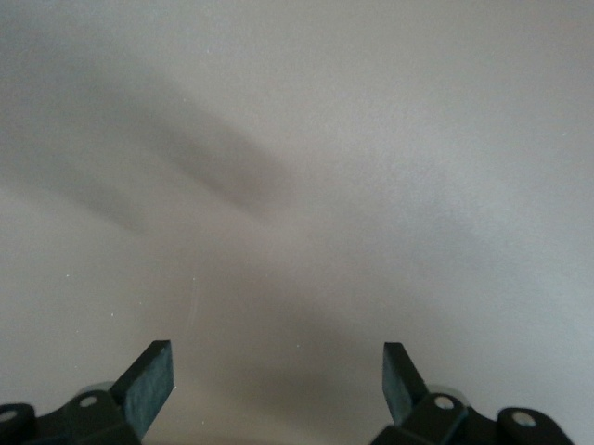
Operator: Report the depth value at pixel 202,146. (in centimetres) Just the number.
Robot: 22.7
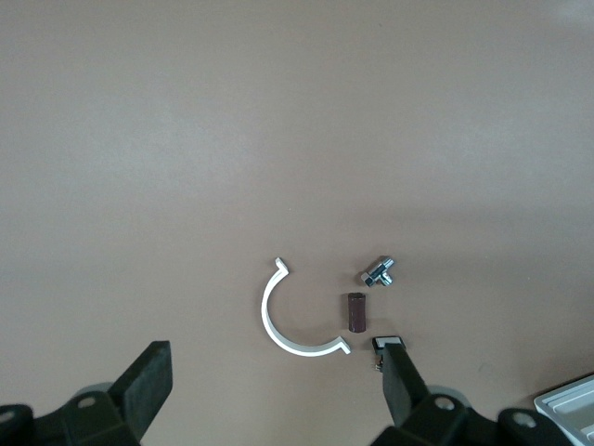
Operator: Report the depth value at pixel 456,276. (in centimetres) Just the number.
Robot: 61.2
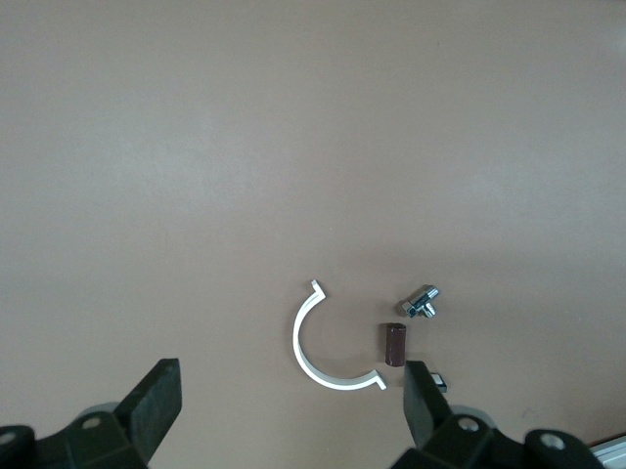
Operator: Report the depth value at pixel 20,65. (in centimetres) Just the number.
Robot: 54.7
